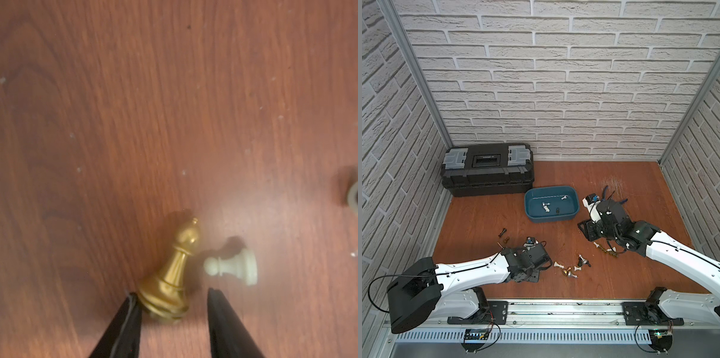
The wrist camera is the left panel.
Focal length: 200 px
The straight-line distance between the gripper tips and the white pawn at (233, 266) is 3 cm.
